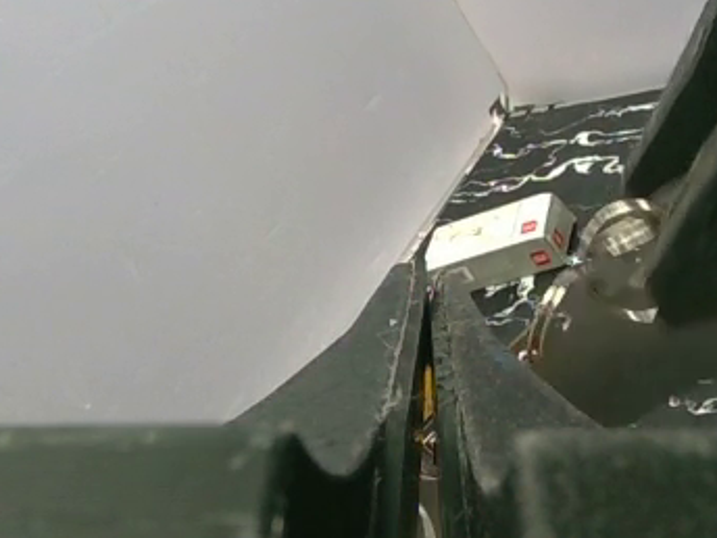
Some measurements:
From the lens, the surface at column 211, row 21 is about 66.2 centimeters away.
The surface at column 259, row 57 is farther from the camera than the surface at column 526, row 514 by 65.8 centimeters.
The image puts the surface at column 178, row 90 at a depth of 64.3 centimeters.
